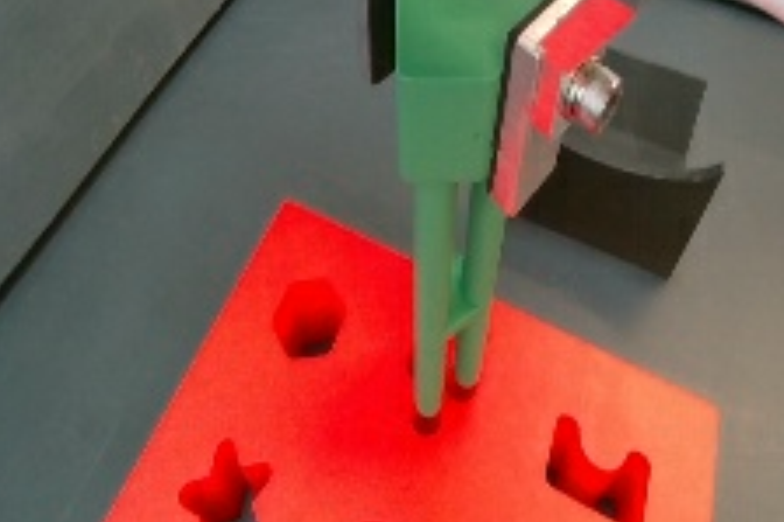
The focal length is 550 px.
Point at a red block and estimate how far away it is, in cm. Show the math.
Pixel: (558, 513)
Edges: (152, 434), (715, 434)
Size in pixels = 715 - 152 = 563 px
Actual size: about 24.5 cm
Distance from the camera = focal length * actual size / size in pixels = 550 * 24.5 / 563 = 23.9 cm
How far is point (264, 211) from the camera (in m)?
0.354
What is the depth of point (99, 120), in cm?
36.7
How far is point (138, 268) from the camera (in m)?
0.333
